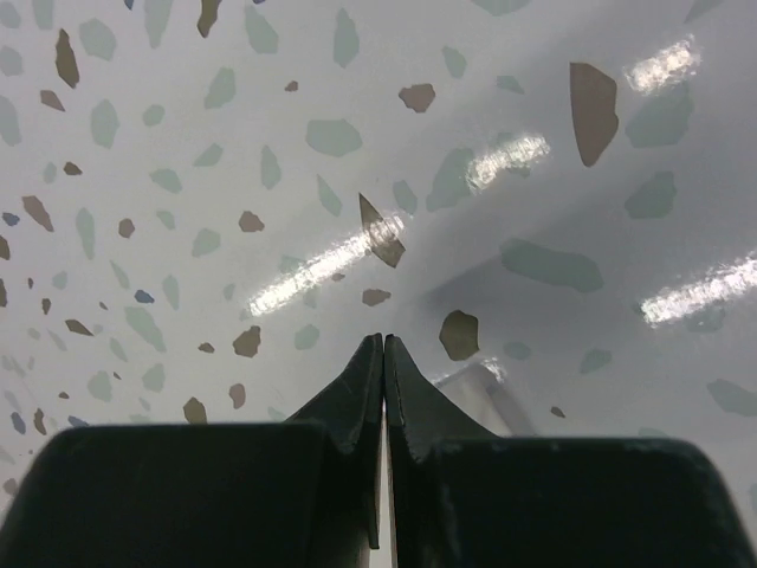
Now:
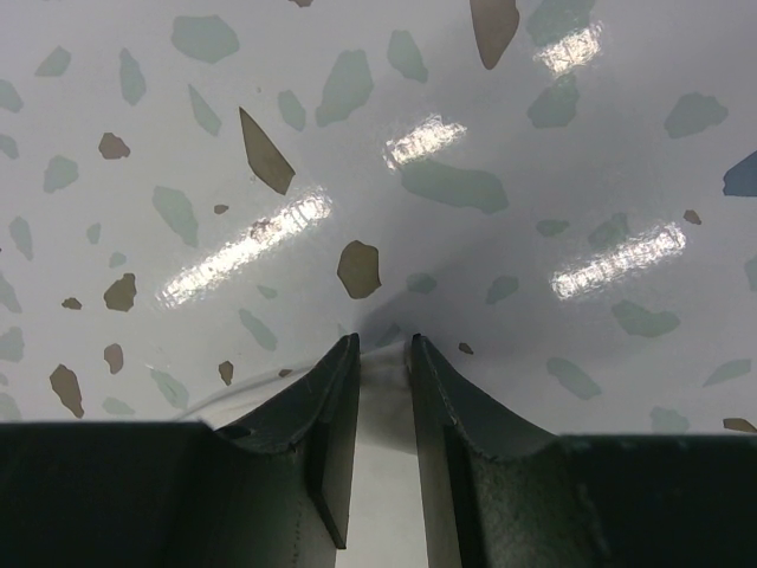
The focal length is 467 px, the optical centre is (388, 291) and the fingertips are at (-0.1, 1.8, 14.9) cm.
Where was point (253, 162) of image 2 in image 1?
[369, 239]
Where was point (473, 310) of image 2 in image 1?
[566, 378]
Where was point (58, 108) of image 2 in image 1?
[209, 190]
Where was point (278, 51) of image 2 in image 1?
[395, 148]
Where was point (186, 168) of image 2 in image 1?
[310, 242]
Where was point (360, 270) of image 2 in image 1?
[460, 336]
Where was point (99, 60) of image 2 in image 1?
[245, 154]
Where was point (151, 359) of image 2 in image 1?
[269, 398]
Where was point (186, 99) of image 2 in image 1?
[314, 186]
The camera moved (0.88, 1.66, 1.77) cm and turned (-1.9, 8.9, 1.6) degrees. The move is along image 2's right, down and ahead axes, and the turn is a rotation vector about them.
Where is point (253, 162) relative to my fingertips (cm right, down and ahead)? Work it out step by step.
In image 1: (369, 239)
Lens distortion: small
Corrected for the turn = (369, 239) rotated by (1.9, -8.9, -1.6) degrees = (293, 224)
Shift in y = 224 − 162 = 62 px
Pixels from centre = 224 − 291 = -67 px
Depth = (focal length × move down − pixels from centre × move ahead) ÷ shift = (467 × 1.66 − (-67) × 1.77) ÷ 62 = (775.22 − (-118.59)) ÷ 62 = 893.81 ÷ 62 = 14.4 cm
Right of the camera = (x − centre x) × depth ÷ focal length = (253 − 388) × 14.4 ÷ 467 = -4.2 cm
Down from the camera = (y − centre y) × depth ÷ focal length = (162 − 291) × 14.4 ÷ 467 = -4.0 cm
From the fingertips = (right, down, depth) − fingertips = (-4.2, -4.0, 14.4) − (-0.1, 1.8, 14.9) = (-4.1, -5.8, -0.5) cm
If I closed now, would that point be between the fingertips? no
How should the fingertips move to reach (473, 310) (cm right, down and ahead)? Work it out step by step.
In image 1: (566, 378)
Lens distortion: small
Corrected for the turn = (566, 378) rotated by (1.9, -8.9, -1.6) degrees = (488, 355)
Shift in y = 355 − 310 = 45 px
Pixels from centre = 355 − 291 = 64 px
Depth = (focal length × move down − pixels from centre × move ahead) ÷ shift = (467 × 1.66 − 64 × 1.77) ÷ 45 = (775.22 − 113.28) ÷ 45 = 661.94 ÷ 45 = 14.7 cm
Right of the camera = (x − centre x) × depth ÷ focal length = (473 − 388) × 14.7 ÷ 467 = 2.7 cm
Down from the camera = (y − centre y) × depth ÷ focal length = (310 − 291) × 14.7 ÷ 467 = 0.6 cm
From the fingertips = (right, down, depth) − fingertips = (2.7, 0.6, 14.7) − (-0.1, 1.8, 14.9) = (2.8, -1.2, -0.2) cm
If I closed now, would that point be between the fingertips? maybe
